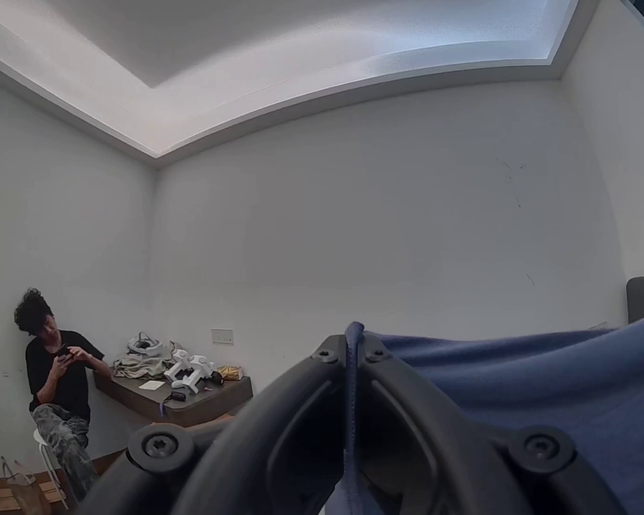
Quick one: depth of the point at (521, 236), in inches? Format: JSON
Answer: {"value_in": 44}
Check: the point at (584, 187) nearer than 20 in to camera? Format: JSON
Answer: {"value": false}
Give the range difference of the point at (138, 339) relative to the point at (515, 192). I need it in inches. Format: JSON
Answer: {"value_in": 18}
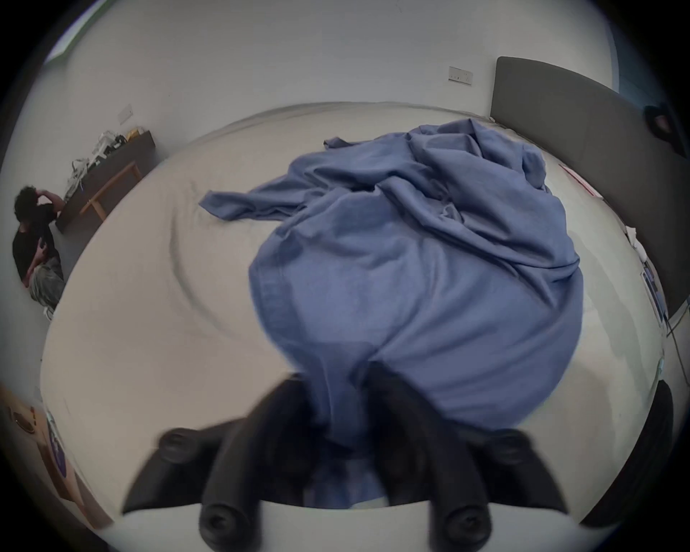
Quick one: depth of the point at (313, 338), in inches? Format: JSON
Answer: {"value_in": 6}
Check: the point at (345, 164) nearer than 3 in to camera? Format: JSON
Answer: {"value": false}
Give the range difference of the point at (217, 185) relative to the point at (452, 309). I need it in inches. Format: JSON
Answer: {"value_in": 5}
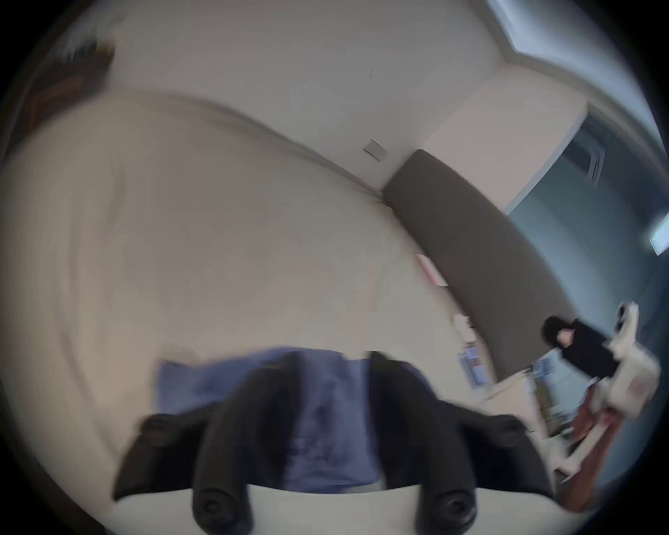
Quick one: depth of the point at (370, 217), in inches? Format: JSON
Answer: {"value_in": 36}
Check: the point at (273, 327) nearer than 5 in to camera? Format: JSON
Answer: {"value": false}
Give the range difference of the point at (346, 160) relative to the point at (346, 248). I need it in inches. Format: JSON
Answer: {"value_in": 28}
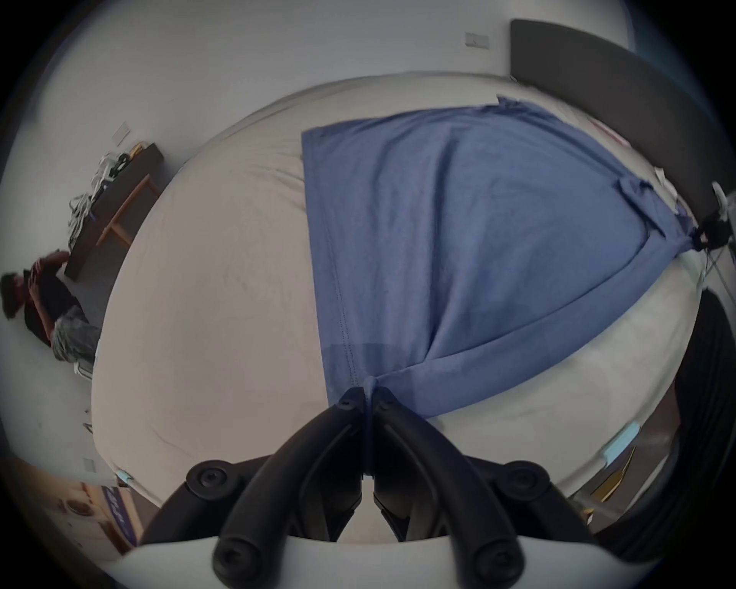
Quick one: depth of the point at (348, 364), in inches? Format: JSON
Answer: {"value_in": 6}
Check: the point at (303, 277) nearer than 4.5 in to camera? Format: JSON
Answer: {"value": false}
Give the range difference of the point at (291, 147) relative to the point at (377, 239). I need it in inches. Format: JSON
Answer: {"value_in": 7}
